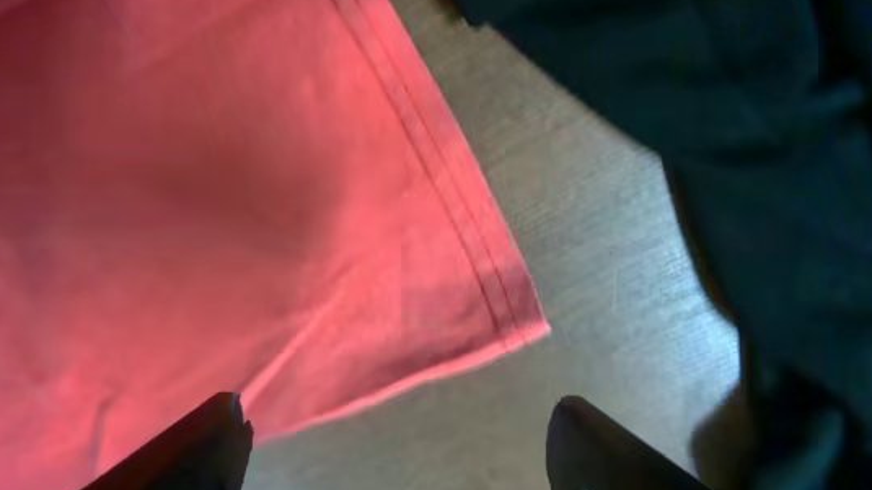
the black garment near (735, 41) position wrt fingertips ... 9.0 cm right / 5.8 cm up / 7.7 cm forward
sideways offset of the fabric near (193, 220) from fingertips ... 6.9 cm left
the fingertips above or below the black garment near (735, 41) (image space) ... below
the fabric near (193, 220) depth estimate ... 17.8 cm
